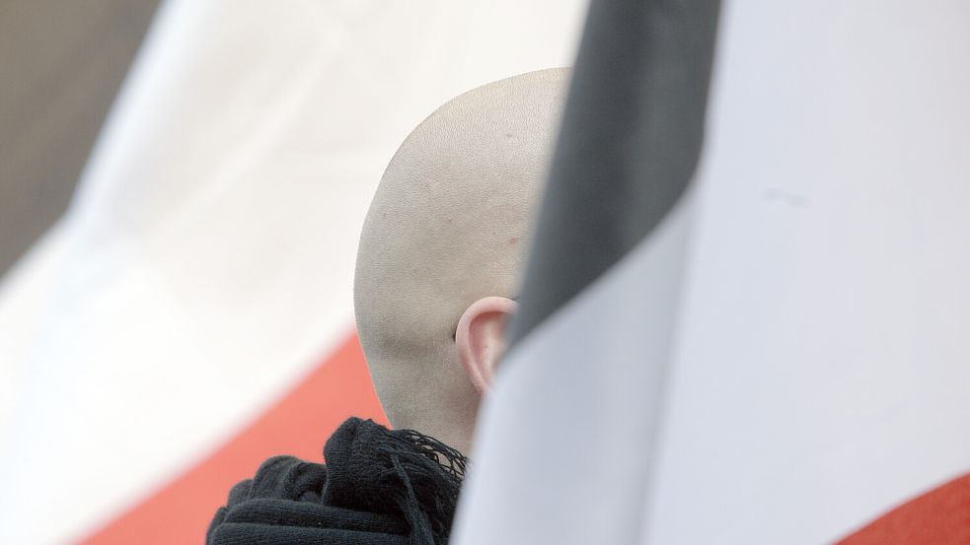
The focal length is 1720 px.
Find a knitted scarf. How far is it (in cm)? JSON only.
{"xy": [349, 493], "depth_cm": 115.7}
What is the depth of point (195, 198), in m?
1.396
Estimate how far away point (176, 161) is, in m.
1.323
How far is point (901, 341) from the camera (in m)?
0.926
